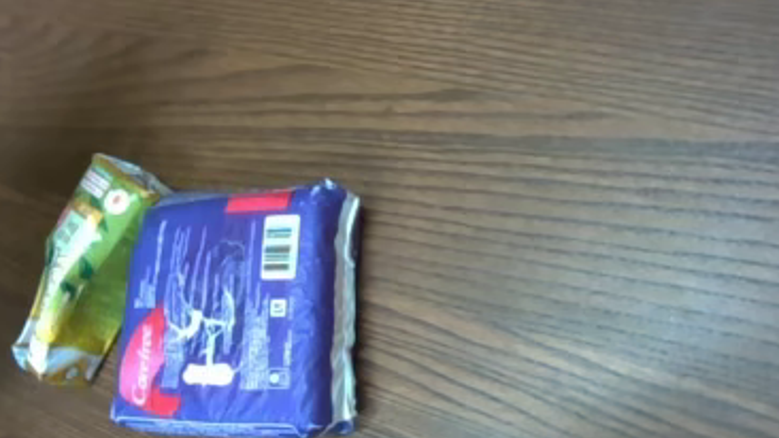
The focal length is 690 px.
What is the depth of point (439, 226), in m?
0.38
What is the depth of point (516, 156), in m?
0.37
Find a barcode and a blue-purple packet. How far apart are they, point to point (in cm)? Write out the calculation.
Barcode: at (282, 226), depth ≈ 34.3 cm
Blue-purple packet: at (239, 311), depth ≈ 34.2 cm
Gap in the image plane ≈ 4.7 cm
Depth gap = 34.3 - 34.2 = 0.1 cm
Straight-line distance = √(gap in the image plane² + depth gap²) = √(4.7² + 0.1²) = 4.7 cm
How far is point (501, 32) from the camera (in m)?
0.38
